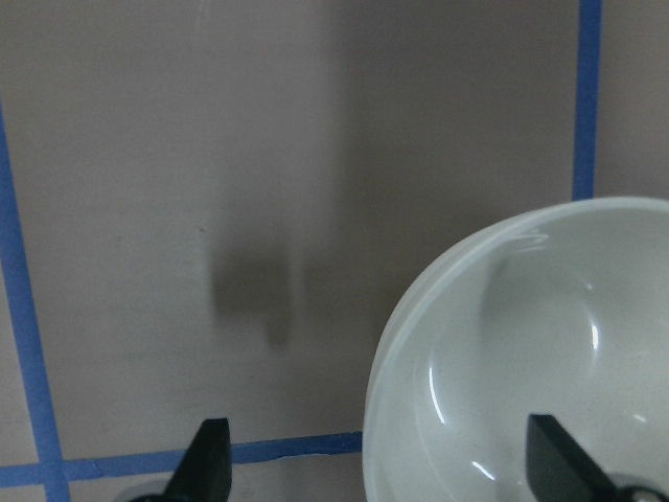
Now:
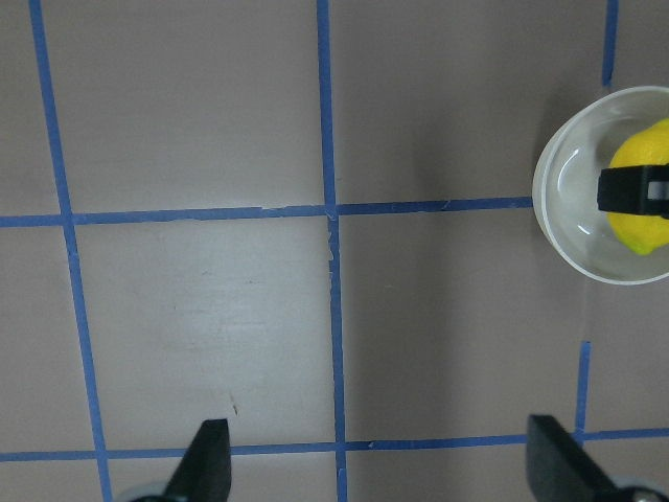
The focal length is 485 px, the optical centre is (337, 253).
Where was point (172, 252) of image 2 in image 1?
out of view
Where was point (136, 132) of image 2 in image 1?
[202, 295]
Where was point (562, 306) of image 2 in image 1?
out of view
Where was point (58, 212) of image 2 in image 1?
[31, 460]
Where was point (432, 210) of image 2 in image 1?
out of view
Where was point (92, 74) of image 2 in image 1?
[107, 180]
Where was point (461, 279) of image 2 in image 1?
out of view
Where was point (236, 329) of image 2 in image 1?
out of view
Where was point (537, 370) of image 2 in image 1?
out of view
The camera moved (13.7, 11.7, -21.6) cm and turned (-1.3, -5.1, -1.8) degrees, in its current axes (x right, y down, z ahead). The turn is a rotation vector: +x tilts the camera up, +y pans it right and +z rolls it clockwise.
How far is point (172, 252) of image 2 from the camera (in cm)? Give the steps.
Same point in image 1: out of view, so can't triangulate
Estimated depth: about 44.6 cm
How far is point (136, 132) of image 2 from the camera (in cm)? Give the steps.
Same point in image 1: (202, 295)
Lens distortion: small
With the camera's turn undone = (202, 295) rotated by (1.3, 5.1, 1.8) degrees = (247, 280)
Shift in y = 280 - 132 = 148 px
Pixels from centre = 280 - 253 = 27 px
Depth = (focal length * move down - pixels from centre * move ahead) / shift = (485 * 11.7 - 27 * (-21.6)) / 148 = (5674.5 - (-583.2)) / 148 = 6257.7 / 148 = 42.3 cm
